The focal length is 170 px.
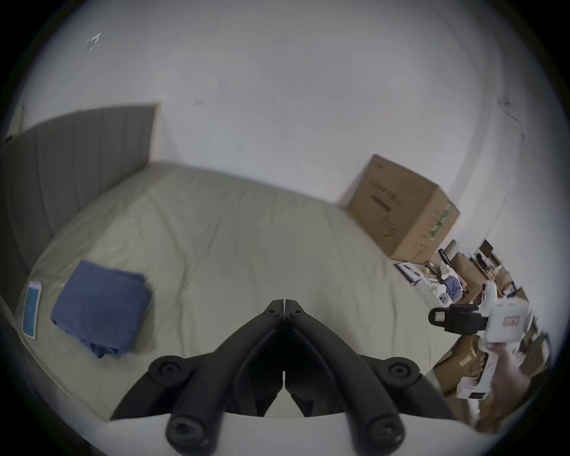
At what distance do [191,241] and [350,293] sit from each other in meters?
0.499

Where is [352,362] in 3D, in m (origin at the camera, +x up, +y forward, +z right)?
(-0.051, 0.048, 0.026)

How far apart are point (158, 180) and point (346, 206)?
1.255 metres

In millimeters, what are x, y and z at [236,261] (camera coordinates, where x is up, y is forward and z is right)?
(-86, 424, -129)

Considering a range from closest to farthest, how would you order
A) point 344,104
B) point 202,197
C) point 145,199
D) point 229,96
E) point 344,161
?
1. point 145,199
2. point 202,197
3. point 229,96
4. point 344,104
5. point 344,161

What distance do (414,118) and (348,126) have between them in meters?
0.651

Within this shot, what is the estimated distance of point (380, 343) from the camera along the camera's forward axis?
1.170 ft

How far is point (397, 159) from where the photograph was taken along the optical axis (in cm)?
112.6

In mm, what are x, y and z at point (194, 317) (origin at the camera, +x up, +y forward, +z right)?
(-172, 265, -175)

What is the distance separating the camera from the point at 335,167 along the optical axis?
1119 mm

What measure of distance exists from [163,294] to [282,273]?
305 millimetres

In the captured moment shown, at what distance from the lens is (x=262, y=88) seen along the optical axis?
0.742m

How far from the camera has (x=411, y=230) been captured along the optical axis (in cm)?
75.3

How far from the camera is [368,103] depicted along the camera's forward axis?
843 mm

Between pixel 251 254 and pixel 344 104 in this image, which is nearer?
pixel 251 254

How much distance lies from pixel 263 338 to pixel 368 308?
518 mm

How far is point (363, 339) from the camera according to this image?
0.357m

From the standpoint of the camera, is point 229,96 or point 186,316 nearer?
point 186,316

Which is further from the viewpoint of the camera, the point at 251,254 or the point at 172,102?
the point at 172,102

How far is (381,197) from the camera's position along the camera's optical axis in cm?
100.5

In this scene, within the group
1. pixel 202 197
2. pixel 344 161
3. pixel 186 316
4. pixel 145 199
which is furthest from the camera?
pixel 344 161

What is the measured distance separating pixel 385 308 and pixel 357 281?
5.83 inches

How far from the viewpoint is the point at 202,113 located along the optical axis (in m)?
0.764
